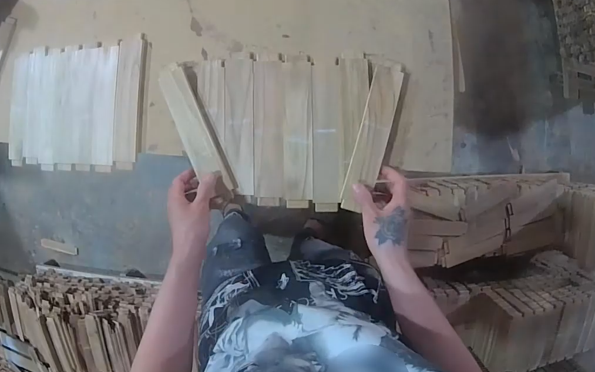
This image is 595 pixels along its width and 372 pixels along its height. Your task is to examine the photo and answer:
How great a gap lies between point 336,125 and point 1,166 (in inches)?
71.26

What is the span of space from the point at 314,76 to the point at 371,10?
0.157m

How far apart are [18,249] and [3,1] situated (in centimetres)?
143.8

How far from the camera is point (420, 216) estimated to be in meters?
1.113

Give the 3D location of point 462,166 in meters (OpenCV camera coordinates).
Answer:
(0.703, -0.070, 1.421)

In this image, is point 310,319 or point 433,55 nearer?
point 310,319

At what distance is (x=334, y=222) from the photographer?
1391 mm

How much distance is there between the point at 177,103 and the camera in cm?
54.7

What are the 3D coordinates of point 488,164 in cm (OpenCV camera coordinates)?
(82.8, -7.1, 139.8)

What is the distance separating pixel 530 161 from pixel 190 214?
1.541 meters

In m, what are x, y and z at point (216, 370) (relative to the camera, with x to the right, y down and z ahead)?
(-0.090, 0.224, 0.386)

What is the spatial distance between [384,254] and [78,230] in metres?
1.506

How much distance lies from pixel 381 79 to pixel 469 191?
0.736 m

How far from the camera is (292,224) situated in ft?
4.560

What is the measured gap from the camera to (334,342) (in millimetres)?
356

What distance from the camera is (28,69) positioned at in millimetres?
557

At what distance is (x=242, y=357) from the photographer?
400 mm

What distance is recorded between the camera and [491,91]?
4.501 feet

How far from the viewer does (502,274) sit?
121.4 centimetres
